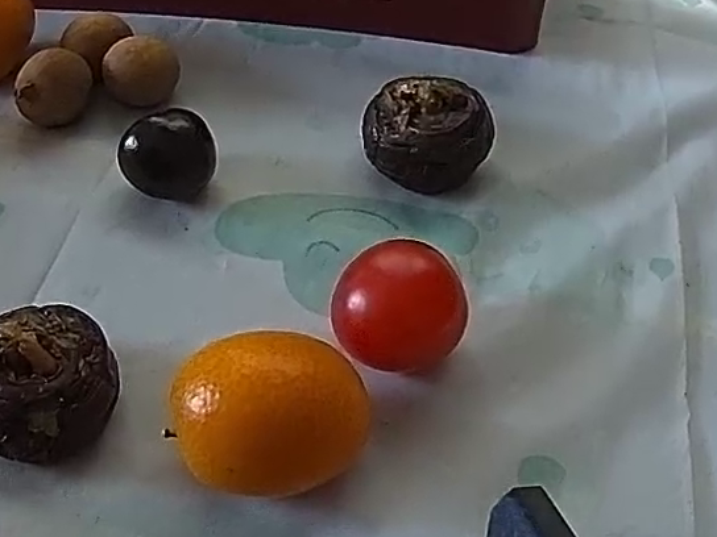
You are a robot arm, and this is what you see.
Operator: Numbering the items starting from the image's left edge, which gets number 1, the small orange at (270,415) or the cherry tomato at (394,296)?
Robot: the small orange
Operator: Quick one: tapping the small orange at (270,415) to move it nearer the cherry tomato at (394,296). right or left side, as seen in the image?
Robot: left
